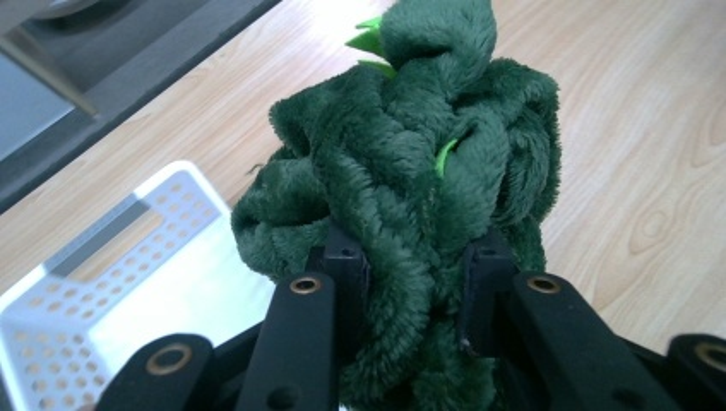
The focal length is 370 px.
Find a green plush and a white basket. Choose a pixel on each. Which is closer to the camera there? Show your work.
Green plush: at (416, 158), depth ~ 7.4 cm
White basket: at (177, 286), depth ~ 32.1 cm
Depths: 7.4 < 32.1
Closer to the camera: green plush
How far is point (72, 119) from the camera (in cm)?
120.4
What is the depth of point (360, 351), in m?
0.082
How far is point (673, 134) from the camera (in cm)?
31.6
